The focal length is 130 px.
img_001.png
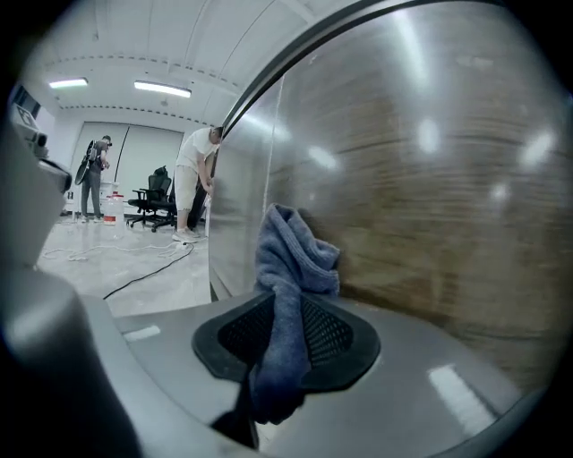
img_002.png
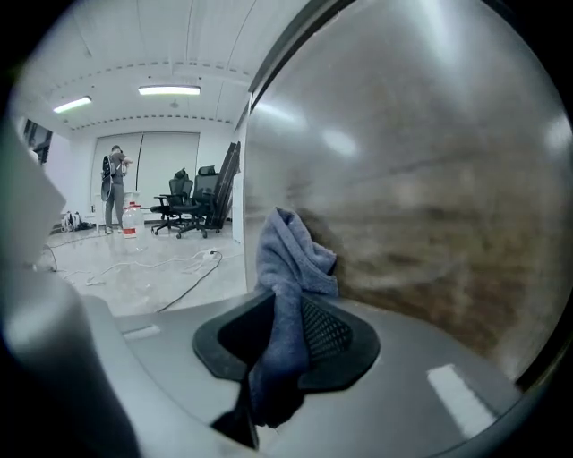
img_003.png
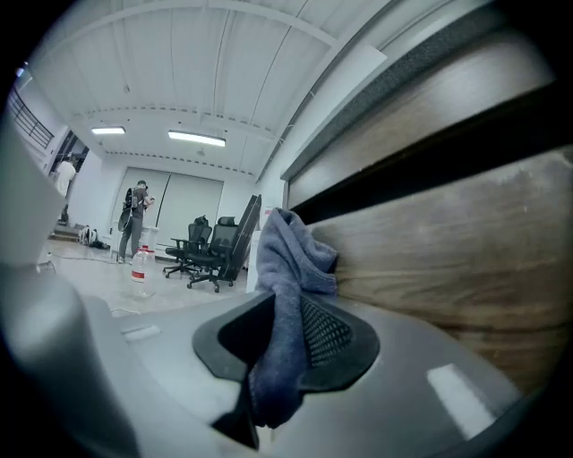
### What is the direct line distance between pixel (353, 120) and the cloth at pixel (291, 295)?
I get 149 mm.

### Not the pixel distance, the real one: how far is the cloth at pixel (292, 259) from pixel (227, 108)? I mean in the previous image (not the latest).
Best guess: 3802 mm.

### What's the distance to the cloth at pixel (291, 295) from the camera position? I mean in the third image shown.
That's 98 mm.

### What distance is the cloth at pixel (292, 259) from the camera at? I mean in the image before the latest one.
108 mm or so.

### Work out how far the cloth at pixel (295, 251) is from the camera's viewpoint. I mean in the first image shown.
Depth: 105 mm.

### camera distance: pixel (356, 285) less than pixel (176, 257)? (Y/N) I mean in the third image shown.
Y

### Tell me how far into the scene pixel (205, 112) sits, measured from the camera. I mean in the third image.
It's 1631 mm away.

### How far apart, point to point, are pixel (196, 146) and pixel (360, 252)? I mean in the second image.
roughly 4134 mm

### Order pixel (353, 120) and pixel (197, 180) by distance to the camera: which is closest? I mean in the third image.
That's pixel (353, 120).

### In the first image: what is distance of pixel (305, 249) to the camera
I'd estimate 106 mm.

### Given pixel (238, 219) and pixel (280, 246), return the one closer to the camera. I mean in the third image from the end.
Looks like pixel (280, 246).

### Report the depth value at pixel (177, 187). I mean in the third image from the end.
Maybe 1251 mm.

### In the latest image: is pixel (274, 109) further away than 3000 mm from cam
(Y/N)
N

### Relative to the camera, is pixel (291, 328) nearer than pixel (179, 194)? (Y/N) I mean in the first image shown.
Y

